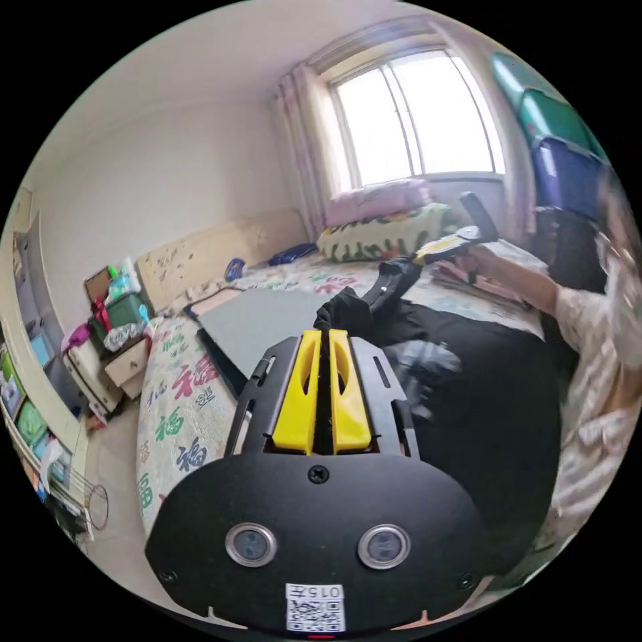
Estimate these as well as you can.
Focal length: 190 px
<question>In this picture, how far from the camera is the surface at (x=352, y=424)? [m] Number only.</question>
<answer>0.07</answer>
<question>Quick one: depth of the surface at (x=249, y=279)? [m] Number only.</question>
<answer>1.85</answer>
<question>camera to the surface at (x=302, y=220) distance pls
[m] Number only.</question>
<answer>2.63</answer>
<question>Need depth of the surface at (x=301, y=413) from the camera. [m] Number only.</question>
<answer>0.07</answer>
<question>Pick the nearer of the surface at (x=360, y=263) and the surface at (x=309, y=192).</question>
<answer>surface at (x=360, y=263)</answer>
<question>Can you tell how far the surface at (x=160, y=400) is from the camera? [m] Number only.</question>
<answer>0.51</answer>
